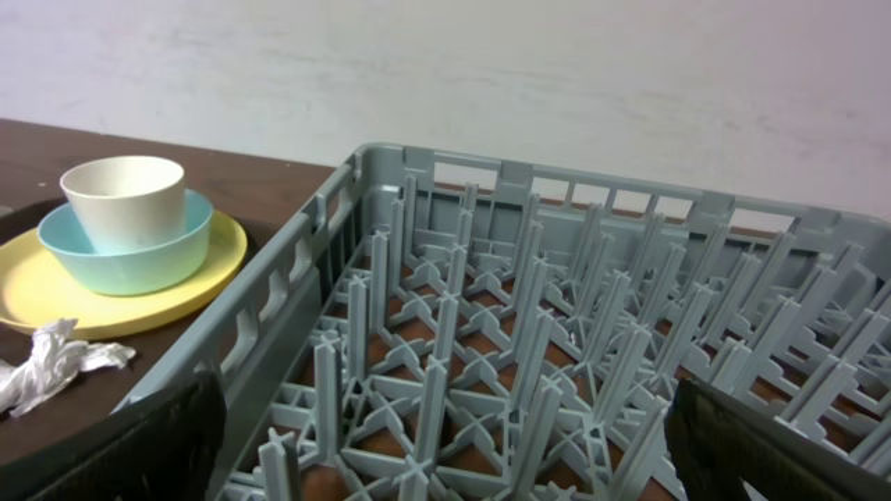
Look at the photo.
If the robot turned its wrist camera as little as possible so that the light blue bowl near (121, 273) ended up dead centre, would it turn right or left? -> left
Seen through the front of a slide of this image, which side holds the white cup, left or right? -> left
